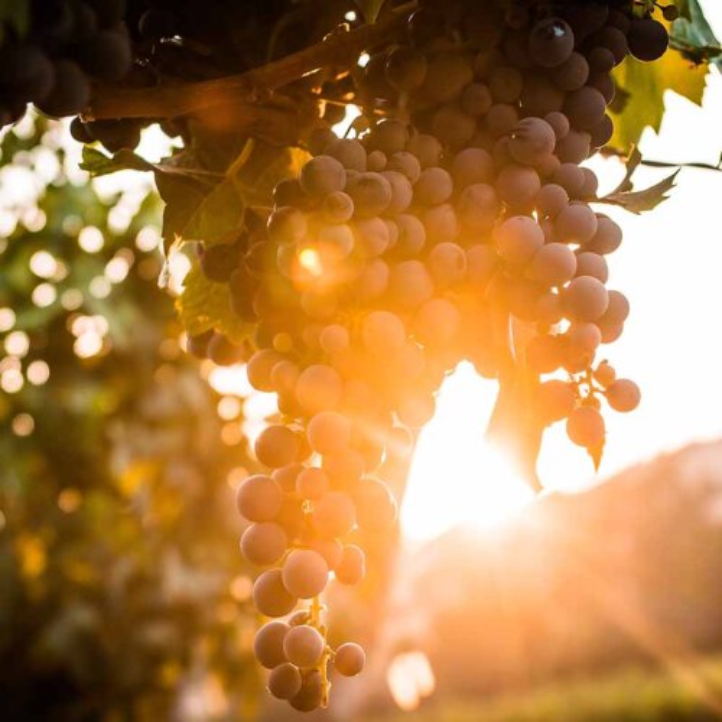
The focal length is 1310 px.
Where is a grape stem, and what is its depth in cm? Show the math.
Location: (246, 81)
Endpoints: (87, 119), (413, 9)
Apparent size = √((413 − 87)² + (119 − 9)²) = 344 px
Physical size ≈ 10.4 cm
Depth = focal length × physical size / apparent size = 1310 × 10.4 / 344 = 39.6 cm
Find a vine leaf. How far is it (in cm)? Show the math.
Location: (650, 94)
Endpoints: (610, 140), (688, 59)
Apparent size = √((688 − 610)² + (140 − 59)²) = 112 px
Physical size ≈ 4.1 cm
Depth = focal length × physical size / apparent size = 1310 × 4.1 / 112 = 48.0 cm
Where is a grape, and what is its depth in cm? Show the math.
Location: (67, 91)
Endpoints: (57, 116), (77, 64)
Apparent size = √((77 − 57)² + (116 − 64)²) = 56 px
Physical size ≈ 1.5 cm
Depth = focal length × physical size / apparent size = 1310 × 1.5 / 56 = 35.1 cm
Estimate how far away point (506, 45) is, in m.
0.397
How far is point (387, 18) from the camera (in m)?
0.399
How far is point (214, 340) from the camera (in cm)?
48.0
